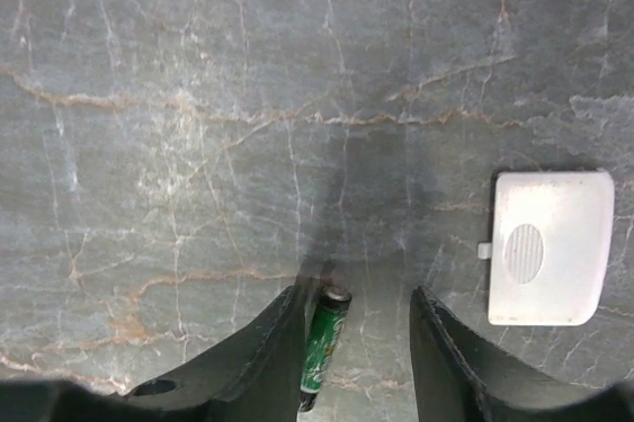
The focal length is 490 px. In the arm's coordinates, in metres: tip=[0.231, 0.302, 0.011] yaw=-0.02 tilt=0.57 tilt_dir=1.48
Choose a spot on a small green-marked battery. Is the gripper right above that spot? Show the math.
Small green-marked battery: pixel (333, 305)
Where the gripper would land: (356, 289)
Gap right in the picture ≈ -0.008 m
Gap up in the picture ≈ -0.005 m
Picture right, in the arm's axes = (cos(yaw), sin(yaw)) = (cos(-0.02), sin(-0.02)) = (1.000, -0.020)
Picture up, in the arm's axes = (-sin(yaw), cos(yaw)) = (0.020, 1.000)
Move = gap right × picture right + gap up × picture up = -0.008 × (1.000, -0.020) + (-0.005) × (0.020, 1.000) = (-0.008, -0.005) m
New position = tip + move = (0.231, 0.302) + (-0.008, -0.005) = (0.223, 0.297) m
Distance to move = √((-0.008)² + (-0.005)²) = 0.009 m
Lined up (within 0.02 m)? 0.009 < 0.02, so yes
